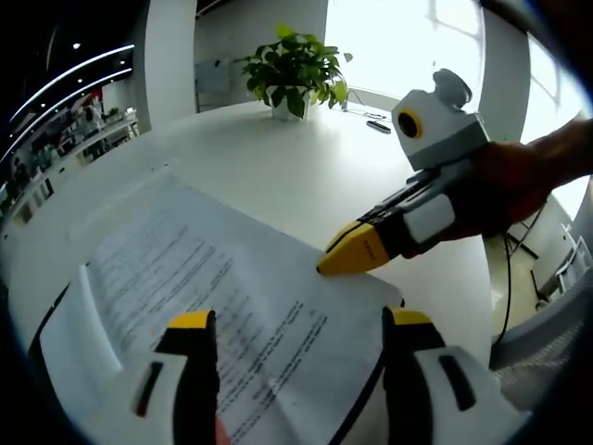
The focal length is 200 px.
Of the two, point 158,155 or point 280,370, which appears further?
point 158,155

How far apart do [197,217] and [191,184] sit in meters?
0.099

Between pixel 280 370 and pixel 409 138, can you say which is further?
pixel 409 138

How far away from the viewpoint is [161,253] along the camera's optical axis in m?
0.160

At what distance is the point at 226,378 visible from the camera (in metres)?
0.088

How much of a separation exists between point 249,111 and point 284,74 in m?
0.344

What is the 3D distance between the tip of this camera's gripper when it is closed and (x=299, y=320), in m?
0.014

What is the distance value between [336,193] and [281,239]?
12.3 centimetres

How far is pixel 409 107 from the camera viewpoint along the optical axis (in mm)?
114

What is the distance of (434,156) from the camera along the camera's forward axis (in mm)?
121

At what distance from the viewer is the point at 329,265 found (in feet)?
0.441

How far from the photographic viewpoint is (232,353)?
10.3 centimetres

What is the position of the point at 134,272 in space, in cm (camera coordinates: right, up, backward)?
(-16.0, -4.8, -13.6)

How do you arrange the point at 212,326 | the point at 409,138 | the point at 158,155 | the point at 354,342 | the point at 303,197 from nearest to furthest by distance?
the point at 212,326
the point at 354,342
the point at 409,138
the point at 303,197
the point at 158,155

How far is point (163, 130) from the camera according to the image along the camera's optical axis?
600 mm

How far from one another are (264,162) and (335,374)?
0.323 metres

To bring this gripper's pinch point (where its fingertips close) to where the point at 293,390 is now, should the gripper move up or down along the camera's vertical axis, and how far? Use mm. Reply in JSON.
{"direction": "down", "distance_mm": 45}

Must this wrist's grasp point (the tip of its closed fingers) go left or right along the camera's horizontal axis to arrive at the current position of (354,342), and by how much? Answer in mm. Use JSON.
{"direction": "right", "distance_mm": 34}

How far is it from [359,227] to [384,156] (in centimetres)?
35.9

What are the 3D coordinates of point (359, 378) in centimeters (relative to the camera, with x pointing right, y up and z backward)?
(4.0, -10.2, -9.3)

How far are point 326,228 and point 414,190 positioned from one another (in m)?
0.105

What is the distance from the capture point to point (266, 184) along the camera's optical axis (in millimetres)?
276

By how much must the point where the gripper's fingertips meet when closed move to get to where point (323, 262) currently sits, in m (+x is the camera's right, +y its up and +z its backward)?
(0.014, 0.030, -0.020)

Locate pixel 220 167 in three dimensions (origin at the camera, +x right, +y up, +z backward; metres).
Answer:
(-0.139, 0.098, -0.315)

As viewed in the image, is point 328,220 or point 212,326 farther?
point 328,220

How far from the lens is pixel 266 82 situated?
0.494m

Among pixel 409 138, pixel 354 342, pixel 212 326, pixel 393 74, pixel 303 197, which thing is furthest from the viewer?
pixel 393 74
